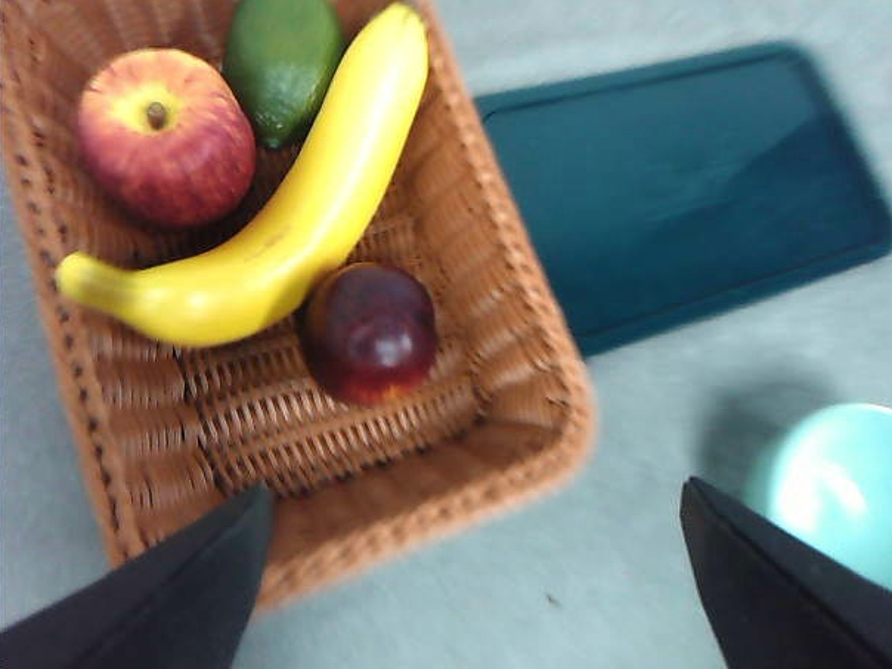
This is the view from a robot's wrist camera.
In this image, the depth of the basket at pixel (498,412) is roughly thirty-two centimetres.
The plum lies to the gripper's left.
The plum lies ahead of the gripper tips, along the gripper axis, by fifteen centimetres.
